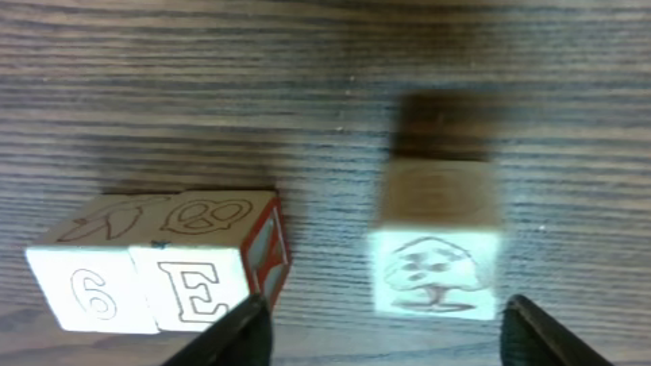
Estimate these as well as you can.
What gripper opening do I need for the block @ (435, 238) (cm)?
~3.0 cm
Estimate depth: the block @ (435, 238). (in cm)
~10.0 cm
